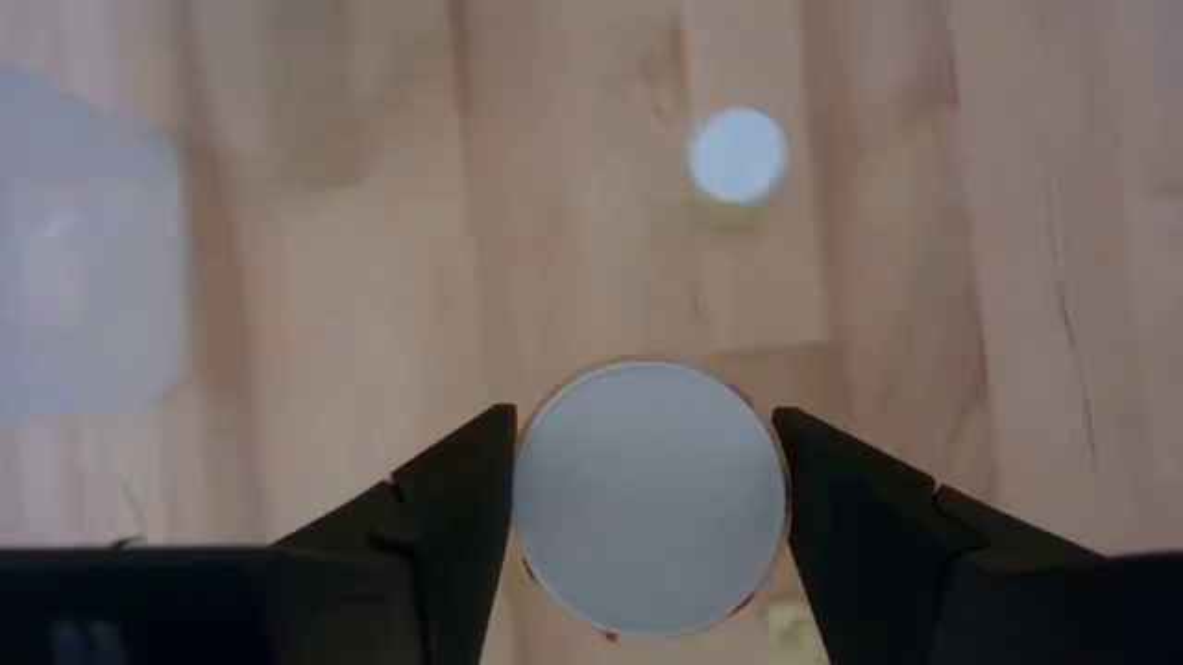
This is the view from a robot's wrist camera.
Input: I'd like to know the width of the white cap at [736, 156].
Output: About 1.1in.
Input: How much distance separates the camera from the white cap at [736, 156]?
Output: Approximately 6.6in.
